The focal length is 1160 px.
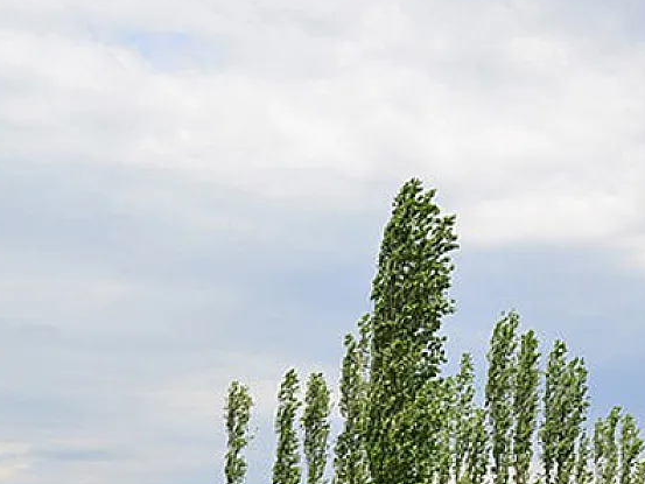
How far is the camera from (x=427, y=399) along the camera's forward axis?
158 feet

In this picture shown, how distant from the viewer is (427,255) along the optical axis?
4801cm

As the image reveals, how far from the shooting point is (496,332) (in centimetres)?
7577

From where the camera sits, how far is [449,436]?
7456 cm

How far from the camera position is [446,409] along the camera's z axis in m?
72.9
